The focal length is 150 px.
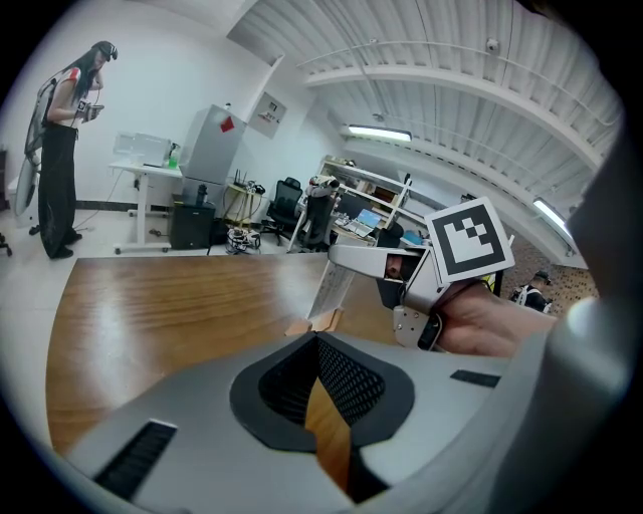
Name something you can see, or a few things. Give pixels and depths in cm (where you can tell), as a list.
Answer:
- card [333,292]: 25.1 cm
- holder [313,324]

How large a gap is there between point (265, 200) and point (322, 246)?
4.740 feet

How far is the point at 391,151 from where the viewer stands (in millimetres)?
2898

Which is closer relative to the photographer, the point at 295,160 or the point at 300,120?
the point at 300,120

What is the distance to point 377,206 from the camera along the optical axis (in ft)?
8.993

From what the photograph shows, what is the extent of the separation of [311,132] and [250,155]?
150.3 centimetres

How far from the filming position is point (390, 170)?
3.353m

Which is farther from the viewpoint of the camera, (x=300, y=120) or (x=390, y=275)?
(x=300, y=120)

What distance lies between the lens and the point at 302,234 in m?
1.988

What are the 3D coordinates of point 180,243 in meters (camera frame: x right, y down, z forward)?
(-1.408, -0.101, 1.228)

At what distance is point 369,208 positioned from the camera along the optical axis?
2.464 meters

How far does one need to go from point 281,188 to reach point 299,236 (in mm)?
1144

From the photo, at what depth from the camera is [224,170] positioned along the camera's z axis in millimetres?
1563

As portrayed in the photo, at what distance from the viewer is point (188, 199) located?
1229 millimetres

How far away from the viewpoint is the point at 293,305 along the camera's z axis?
0.330 m

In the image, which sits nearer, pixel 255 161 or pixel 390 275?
pixel 390 275

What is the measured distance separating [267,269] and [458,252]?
0.413 meters

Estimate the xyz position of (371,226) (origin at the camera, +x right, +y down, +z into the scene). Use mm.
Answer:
(765, -397, 2137)
